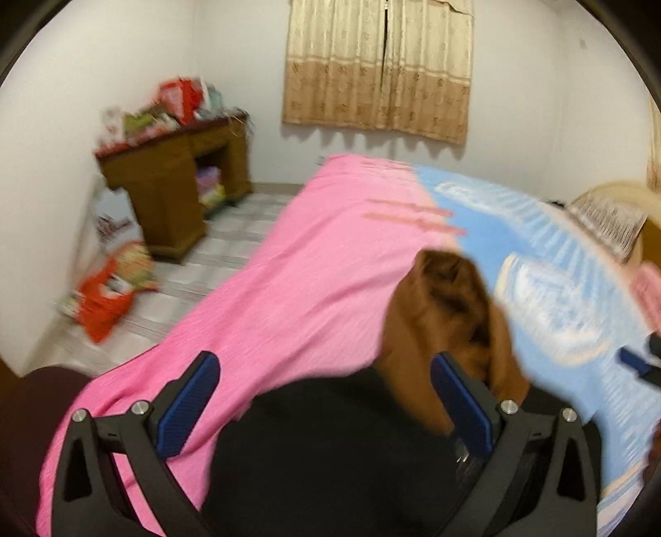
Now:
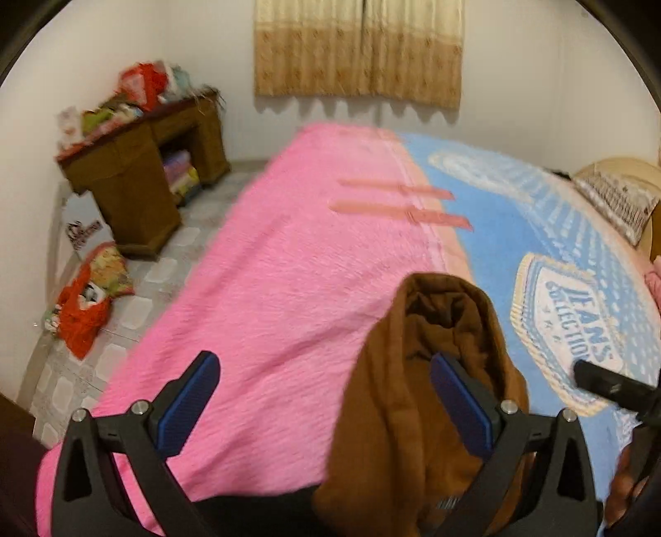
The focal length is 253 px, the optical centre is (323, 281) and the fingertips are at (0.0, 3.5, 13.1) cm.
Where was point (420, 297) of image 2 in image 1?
[432, 261]
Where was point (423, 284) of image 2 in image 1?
[432, 255]
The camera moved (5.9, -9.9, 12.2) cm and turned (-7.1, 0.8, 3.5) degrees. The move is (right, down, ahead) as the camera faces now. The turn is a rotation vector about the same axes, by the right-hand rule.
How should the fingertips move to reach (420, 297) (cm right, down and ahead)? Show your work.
In image 1: (432, 261)
Lens distortion: small
Corrected for the turn = (432, 261) rotated by (7.1, -0.8, -3.5) degrees = (427, 223)
Disparity in y = 223 - 297 = -74 px
Pixels from centre = 223 - 281 = -58 px
Depth = (focal length * move down - pixels from centre * move ahead) / disparity = (253 * (-9.9) - (-58) * 12.2) / (-74) = (-2504.7 - (-707.6)) / (-74) = -1797.1 / (-74) = 24.3 cm
Right of the camera ~ 9.8 cm
Down from the camera ~ 1.6 cm
Offset = (right, down, depth) - fingertips = (9.8, 1.6, 24.3) - (0.0, 3.5, 13.1) = (9.8, -1.9, 11.2) cm
Between the fingers? no
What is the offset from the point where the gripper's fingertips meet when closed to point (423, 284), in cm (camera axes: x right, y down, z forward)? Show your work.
In image 1: (432, 255)
Lens distortion: small
Corrected for the turn = (432, 255) rotated by (7.1, -0.8, -3.5) degrees = (427, 216)
Disparity in y = 216 - 284 = -68 px
Pixels from centre = 216 - 281 = -65 px
Depth = (focal length * move down - pixels from centre * move ahead) / disparity = (253 * (-9.9) - (-65) * 12.2) / (-68) = (-2504.7 - (-793)) / (-68) = -1711.7 / (-68) = 25.2 cm
Right of the camera ~ 10.5 cm
Down from the camera ~ 0.4 cm
Offset = (right, down, depth) - fingertips = (10.5, 0.4, 25.2) - (0.0, 3.5, 13.1) = (10.5, -3.1, 12.1) cm
Between the fingers? no
